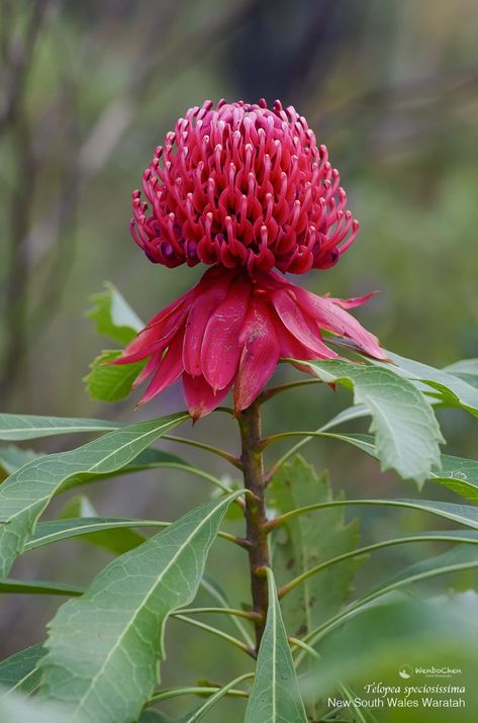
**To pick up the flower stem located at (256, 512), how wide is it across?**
0.8cm

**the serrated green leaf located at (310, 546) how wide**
4.2cm

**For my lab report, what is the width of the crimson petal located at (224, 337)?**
1.5cm

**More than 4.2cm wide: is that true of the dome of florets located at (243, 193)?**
yes

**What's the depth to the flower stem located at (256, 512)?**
59.2cm

